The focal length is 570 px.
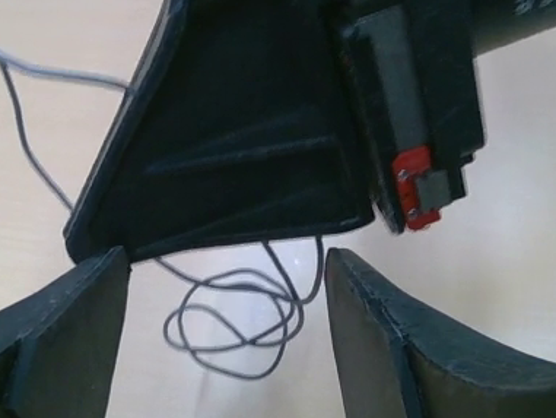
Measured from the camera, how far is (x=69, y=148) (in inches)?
13.86

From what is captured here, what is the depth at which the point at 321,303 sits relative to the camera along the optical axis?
0.299m

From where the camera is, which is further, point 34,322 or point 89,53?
point 89,53

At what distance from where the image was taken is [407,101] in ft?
0.369

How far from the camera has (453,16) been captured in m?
0.102

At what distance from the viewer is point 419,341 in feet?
0.283

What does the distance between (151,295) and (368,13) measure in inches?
9.19

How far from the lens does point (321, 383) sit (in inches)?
11.03

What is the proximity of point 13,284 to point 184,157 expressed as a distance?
0.733ft

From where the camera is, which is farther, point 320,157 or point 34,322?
point 320,157

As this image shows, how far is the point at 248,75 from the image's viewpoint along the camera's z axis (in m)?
0.124

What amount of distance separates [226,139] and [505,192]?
0.235 meters

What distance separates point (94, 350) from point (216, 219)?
0.044m

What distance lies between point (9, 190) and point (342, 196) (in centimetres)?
27.2

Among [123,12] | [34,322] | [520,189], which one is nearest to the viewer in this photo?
[34,322]

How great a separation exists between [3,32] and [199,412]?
1.005 ft

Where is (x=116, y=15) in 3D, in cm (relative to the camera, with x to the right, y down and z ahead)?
(-11.7, -14.0, 40.4)

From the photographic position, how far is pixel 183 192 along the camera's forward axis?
140 mm

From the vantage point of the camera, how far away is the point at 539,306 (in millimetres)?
293

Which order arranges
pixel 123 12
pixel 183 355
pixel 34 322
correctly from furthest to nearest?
pixel 123 12 → pixel 183 355 → pixel 34 322

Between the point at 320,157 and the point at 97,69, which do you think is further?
the point at 97,69

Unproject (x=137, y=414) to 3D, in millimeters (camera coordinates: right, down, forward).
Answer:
(-68, 100, 277)

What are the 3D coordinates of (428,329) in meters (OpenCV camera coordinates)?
(0.024, 0.019, 0.092)
